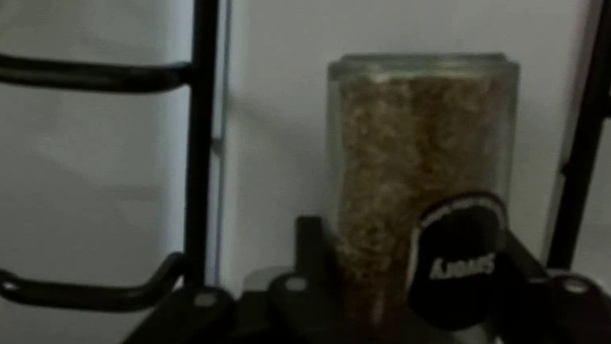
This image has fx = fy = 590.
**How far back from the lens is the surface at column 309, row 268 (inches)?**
5.3 in

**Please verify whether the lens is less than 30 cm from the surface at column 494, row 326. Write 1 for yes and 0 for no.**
1

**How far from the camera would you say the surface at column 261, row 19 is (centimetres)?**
16.8 cm

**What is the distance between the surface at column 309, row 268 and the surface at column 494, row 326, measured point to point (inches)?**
2.0 in

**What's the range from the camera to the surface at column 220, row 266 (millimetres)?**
185 mm

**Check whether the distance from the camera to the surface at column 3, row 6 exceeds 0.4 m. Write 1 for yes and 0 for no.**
0

